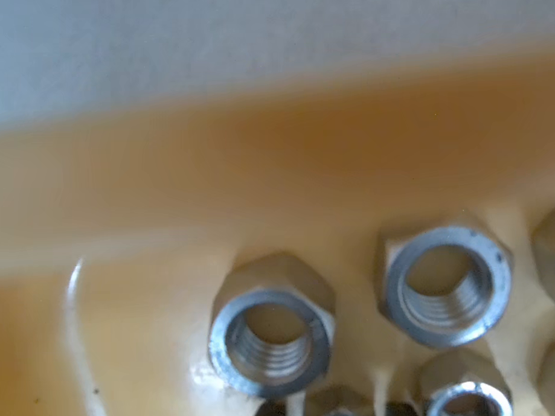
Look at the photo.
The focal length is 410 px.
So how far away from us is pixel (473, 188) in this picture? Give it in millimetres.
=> 79 millimetres
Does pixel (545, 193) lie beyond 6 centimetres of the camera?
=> Yep
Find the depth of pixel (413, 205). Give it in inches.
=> 3 inches
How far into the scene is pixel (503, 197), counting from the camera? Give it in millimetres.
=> 79 millimetres
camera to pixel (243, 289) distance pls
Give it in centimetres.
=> 8 centimetres
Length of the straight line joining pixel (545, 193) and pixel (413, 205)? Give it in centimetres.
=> 3 centimetres
